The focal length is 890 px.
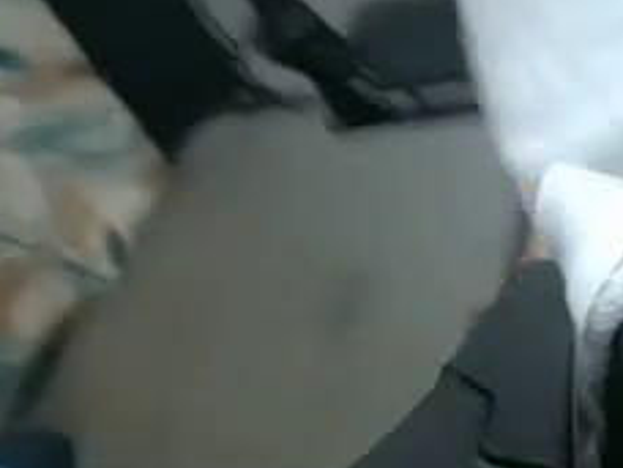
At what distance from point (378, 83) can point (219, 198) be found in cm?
178.2

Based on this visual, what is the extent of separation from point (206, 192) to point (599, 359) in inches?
110.03

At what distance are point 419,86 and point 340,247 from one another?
137.4 centimetres

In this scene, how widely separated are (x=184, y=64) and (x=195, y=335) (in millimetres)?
853

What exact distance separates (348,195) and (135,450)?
0.82m

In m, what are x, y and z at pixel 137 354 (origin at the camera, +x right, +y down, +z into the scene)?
(-0.432, 0.306, 2.499)

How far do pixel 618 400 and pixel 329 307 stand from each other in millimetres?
2161

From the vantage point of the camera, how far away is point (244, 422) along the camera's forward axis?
2146mm

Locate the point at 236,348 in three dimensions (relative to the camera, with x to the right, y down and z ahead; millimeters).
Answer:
(-170, 278, 2315)

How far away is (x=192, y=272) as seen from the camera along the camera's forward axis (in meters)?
2.63

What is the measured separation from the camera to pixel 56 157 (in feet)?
8.75

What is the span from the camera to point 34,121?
8.542 feet

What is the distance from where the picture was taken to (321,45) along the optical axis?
0.97 m

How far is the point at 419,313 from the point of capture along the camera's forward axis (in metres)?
2.08

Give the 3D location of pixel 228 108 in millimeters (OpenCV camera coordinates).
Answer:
(-252, -407, 2920)

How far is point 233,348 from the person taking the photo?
2.32 metres

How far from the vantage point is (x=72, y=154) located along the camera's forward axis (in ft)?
8.85

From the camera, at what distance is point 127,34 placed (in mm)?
2655
